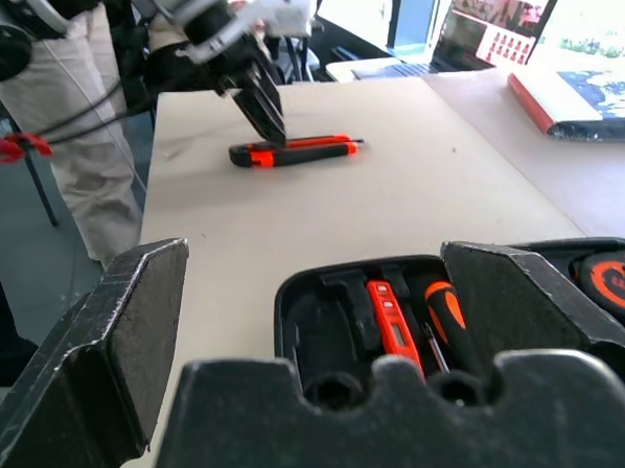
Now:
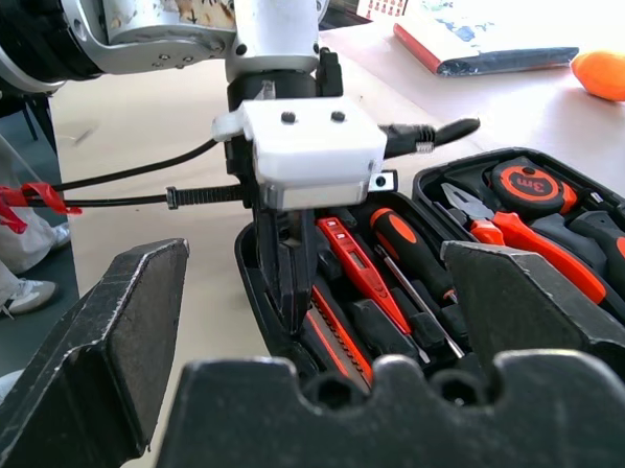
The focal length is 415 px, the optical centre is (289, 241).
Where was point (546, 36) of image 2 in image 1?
out of view
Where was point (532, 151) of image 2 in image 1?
out of view
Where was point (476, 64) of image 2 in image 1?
[596, 129]
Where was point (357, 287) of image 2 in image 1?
hidden
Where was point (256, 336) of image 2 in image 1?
hidden
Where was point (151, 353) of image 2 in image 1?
on the gripper
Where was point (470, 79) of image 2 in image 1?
[588, 147]
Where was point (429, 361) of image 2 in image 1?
out of view
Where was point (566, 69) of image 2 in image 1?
out of view
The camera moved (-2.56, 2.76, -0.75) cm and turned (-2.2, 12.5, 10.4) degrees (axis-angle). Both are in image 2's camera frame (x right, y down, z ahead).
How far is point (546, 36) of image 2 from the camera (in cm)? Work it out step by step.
Match in image 1: out of view, so can't triangulate
Depth ≈ 51.0 cm
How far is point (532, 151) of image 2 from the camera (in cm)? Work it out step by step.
Match in image 1: out of view, so can't triangulate
Depth ≈ 34.3 cm
